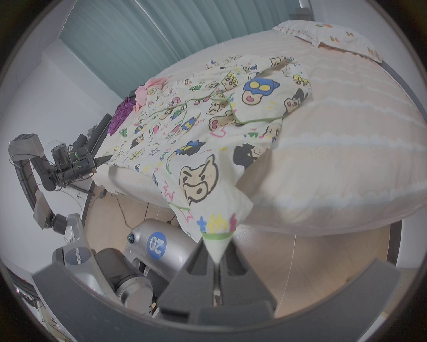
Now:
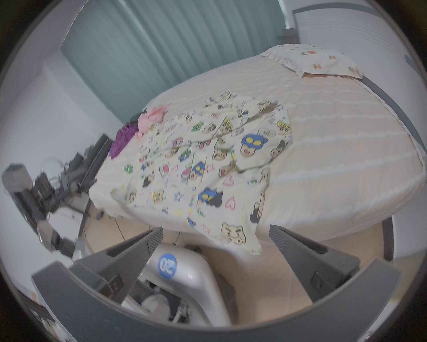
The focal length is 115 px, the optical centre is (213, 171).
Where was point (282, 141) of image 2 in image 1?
[300, 90]
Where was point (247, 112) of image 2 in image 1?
[255, 67]
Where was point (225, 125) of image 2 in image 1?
[229, 79]
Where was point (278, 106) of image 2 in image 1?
[294, 62]
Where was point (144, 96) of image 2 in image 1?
[147, 72]
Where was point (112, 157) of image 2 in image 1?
[111, 134]
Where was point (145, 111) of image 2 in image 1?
[144, 84]
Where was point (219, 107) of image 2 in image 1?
[222, 68]
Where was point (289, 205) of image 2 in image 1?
[311, 179]
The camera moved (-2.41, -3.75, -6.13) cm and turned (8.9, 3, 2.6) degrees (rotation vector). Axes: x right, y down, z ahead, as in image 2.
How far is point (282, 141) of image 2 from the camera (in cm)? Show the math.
In image 1: (300, 90)
Lens distortion: too large to triangulate
Depth ~ 20.5 cm
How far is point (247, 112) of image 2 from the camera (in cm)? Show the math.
In image 1: (255, 67)
Lens distortion: too large to triangulate
Depth ~ 30.1 cm
